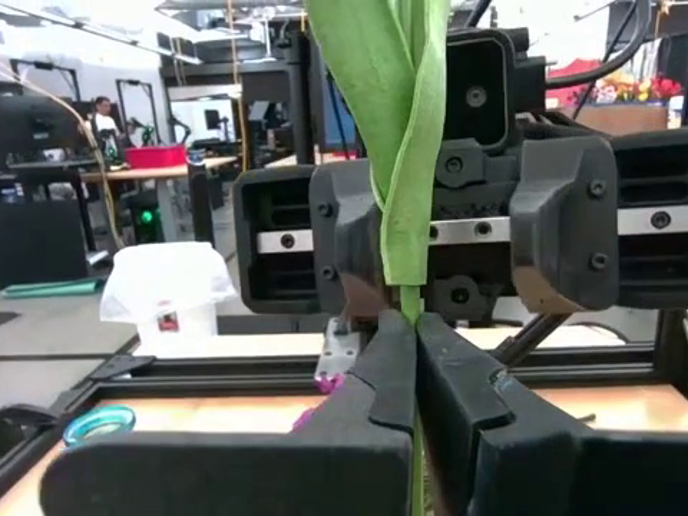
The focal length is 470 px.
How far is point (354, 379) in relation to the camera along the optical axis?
72 millimetres

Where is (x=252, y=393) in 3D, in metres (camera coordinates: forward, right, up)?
(0.595, -0.115, -0.172)

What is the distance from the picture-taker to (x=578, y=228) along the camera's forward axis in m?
0.151

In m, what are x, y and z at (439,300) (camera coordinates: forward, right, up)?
(0.190, 0.039, -0.017)

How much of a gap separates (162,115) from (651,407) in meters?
5.456

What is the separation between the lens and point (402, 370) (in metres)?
0.075

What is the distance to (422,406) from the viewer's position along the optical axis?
9.1 cm

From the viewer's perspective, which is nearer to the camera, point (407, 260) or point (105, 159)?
point (407, 260)

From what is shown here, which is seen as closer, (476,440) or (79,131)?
(476,440)

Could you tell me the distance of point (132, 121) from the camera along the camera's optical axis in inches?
180.92

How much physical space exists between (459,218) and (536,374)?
454 millimetres

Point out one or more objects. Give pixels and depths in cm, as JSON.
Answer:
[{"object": "leaves", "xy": [403, 215], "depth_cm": 10.0}]

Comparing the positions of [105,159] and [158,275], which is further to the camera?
[105,159]

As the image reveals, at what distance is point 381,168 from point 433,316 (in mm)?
34

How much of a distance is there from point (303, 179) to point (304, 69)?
968mm

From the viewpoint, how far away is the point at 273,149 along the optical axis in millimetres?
5149

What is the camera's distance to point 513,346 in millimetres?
552

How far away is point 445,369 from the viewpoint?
0.076m
